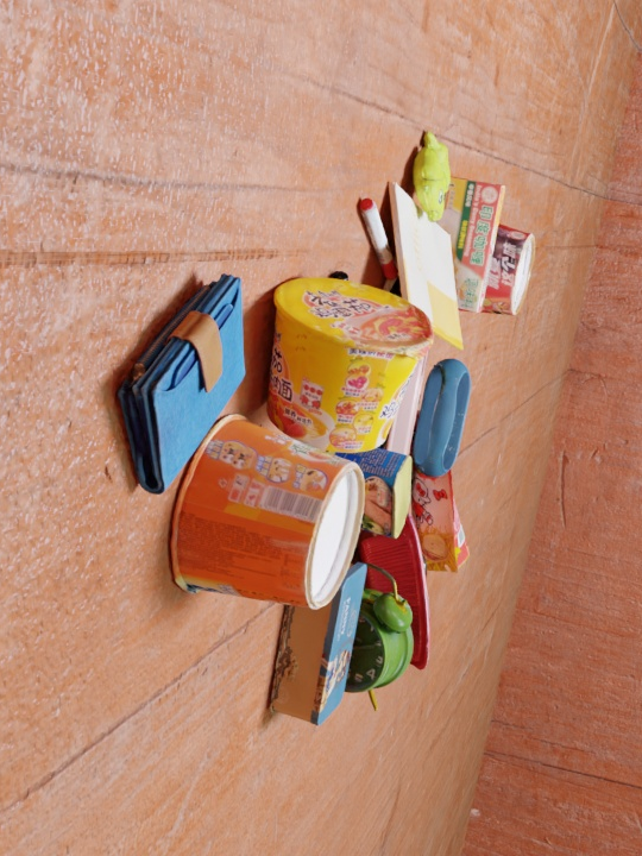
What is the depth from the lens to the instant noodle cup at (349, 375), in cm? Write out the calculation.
Edges: (347, 280), (347, 452)
Actual span across the line of sight ~ 14.6 cm
Span in the image = 452 - 280 = 172 px
Focal length ~ 1090 px
Distance = focal length * actual span / span in the image = 1090 * 14.6 / 172 = 92.5 cm
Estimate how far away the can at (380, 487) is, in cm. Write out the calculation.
Edges: (375, 448), (375, 534)
Actual span across the line of sight ~ 9.3 cm
Span in the image = 534 - 448 = 86 px
Distance = focal length * actual span / span in the image = 1090 * 9.3 / 86 = 117.9 cm
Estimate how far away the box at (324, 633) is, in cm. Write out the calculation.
Edges: (352, 565), (323, 722)
Actual span across the line of sight ~ 17.3 cm
Span in the image = sqrt((352 - 323)**2 + (722 - 565)**2) = 160 px
Distance = focal length * actual span / span in the image = 1090 * 17.3 / 160 = 117.9 cm
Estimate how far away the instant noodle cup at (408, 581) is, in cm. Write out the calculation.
Edges: (386, 536), (418, 669)
Actual span across the line of sight ~ 16.7 cm
Span in the image = sqrt((418 - 386)**2 + (669 - 536)**2) = 137 px
Distance = focal length * actual span / span in the image = 1090 * 16.7 / 137 = 132.9 cm
